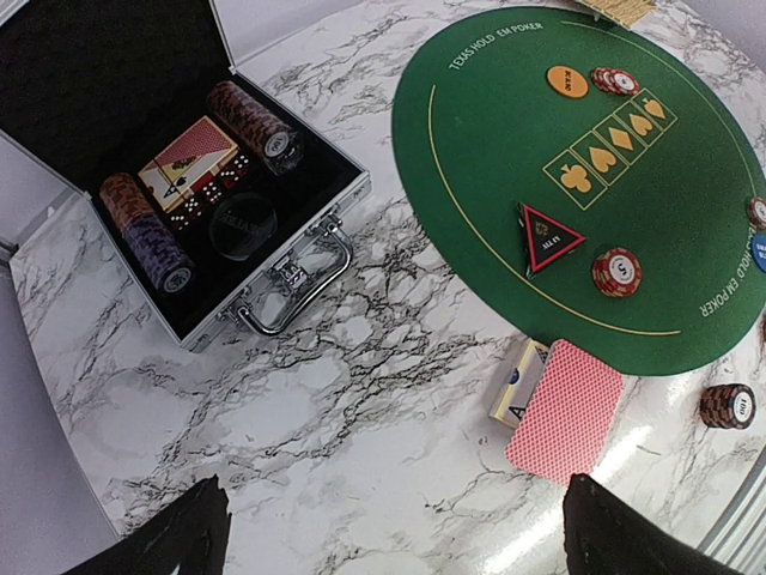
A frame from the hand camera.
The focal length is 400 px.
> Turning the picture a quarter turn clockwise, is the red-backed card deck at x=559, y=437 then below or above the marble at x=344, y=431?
Below
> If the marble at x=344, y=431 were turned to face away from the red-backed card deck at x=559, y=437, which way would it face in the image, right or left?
Left
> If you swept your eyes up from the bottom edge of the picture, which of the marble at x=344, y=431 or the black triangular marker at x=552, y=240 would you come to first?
The marble
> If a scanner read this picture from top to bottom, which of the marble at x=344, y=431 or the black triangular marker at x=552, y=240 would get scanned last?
The marble
